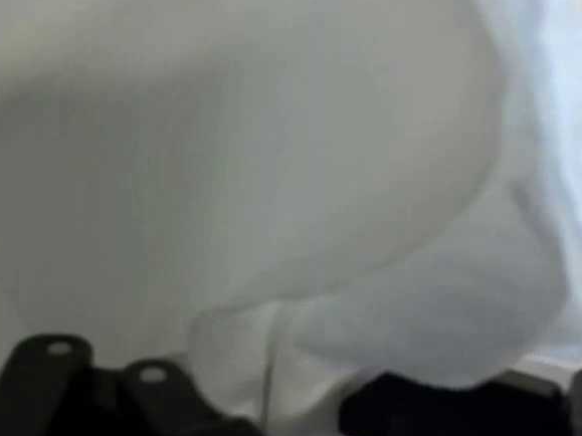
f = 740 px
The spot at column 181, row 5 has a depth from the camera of 19.1 centimetres.
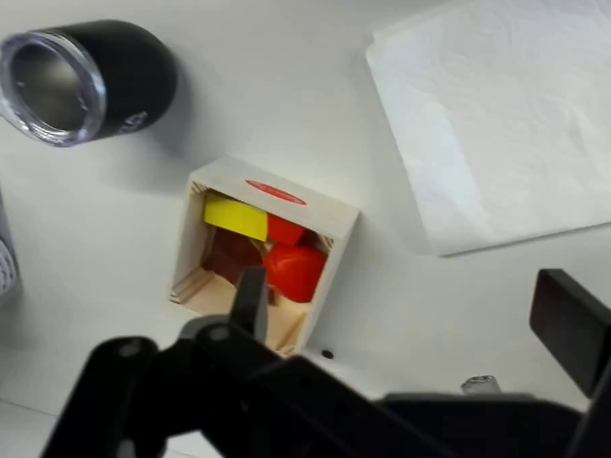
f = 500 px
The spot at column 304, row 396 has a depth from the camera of 8.6 centimetres.
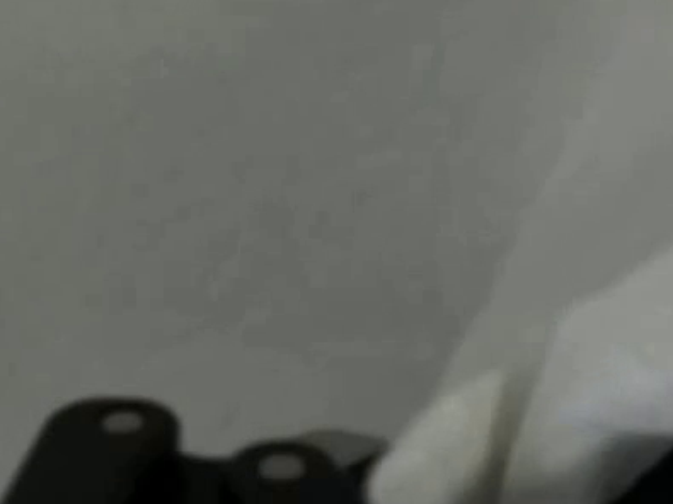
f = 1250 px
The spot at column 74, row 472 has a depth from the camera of 12.1 centimetres.
